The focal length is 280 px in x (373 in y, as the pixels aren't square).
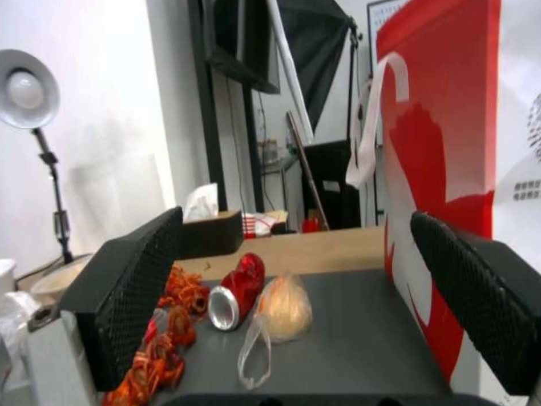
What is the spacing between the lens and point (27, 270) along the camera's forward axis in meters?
1.068

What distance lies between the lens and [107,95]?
0.865m

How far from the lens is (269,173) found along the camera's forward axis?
1.857 m

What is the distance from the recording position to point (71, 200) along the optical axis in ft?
3.171

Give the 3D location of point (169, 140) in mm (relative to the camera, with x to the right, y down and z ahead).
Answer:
(-312, -145, 859)

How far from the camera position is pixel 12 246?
41.86 inches

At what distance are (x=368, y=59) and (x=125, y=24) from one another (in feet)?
6.939

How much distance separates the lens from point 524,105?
18.7 cm

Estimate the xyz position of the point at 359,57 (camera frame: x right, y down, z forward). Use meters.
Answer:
(0.784, -0.954, 2.430)

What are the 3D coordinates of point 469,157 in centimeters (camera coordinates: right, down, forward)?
(15.0, -2.6, 20.7)

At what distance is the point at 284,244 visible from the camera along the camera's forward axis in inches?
29.26

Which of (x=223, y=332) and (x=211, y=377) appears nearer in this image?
(x=211, y=377)

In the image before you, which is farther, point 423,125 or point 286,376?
point 286,376

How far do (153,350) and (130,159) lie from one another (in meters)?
0.576

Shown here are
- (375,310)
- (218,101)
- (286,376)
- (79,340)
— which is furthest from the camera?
(218,101)

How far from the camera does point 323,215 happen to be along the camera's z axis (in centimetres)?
282.0

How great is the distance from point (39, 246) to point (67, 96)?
1.478 feet

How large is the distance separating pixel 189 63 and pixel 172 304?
0.682 metres

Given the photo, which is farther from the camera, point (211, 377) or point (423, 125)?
point (211, 377)

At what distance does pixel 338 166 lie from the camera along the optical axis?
8.531 ft

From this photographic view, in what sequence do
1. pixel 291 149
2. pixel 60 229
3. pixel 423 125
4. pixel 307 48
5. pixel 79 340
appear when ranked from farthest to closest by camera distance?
pixel 291 149, pixel 307 48, pixel 60 229, pixel 423 125, pixel 79 340

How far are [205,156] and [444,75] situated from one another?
0.902 meters

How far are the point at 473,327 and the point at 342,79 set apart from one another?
2.727 metres
